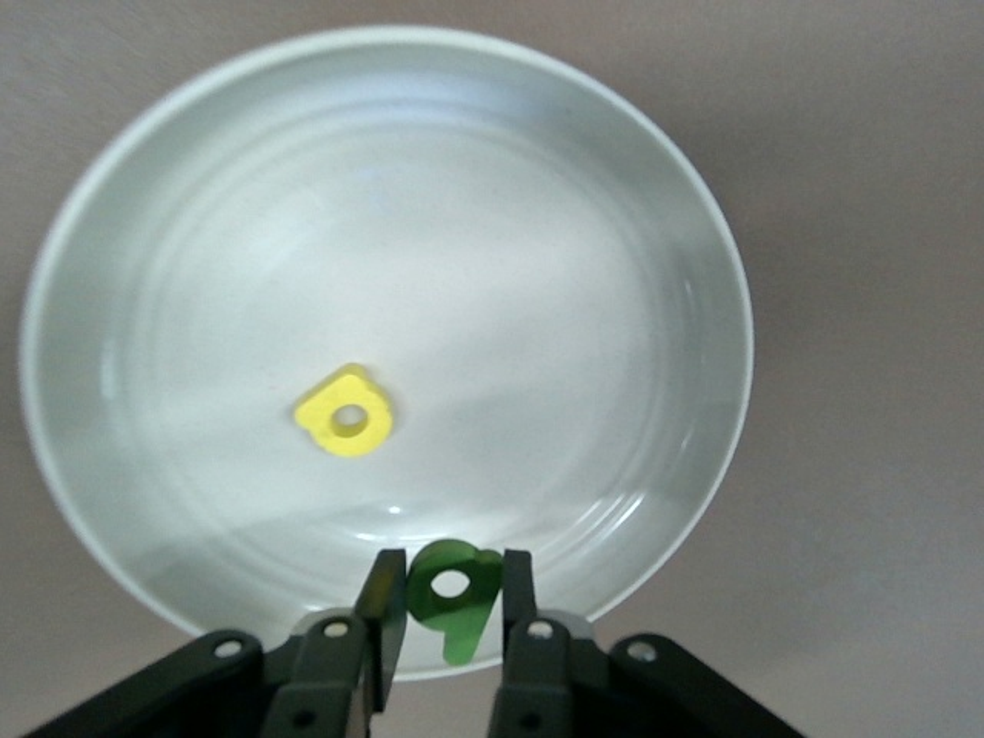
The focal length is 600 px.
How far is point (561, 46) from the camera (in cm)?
16.0
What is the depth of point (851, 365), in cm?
21.6
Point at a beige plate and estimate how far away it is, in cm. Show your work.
Location: (677, 231)
Endpoints: (21, 358), (749, 303)
Span in the image = √((749 − 21)² + (358 − 303)²) = 730 px
True span ≈ 18.9 cm
Depth = focal length × true span ÷ span in the image = 600 × 18.9 ÷ 730 = 15.5 cm
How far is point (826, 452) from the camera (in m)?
0.230
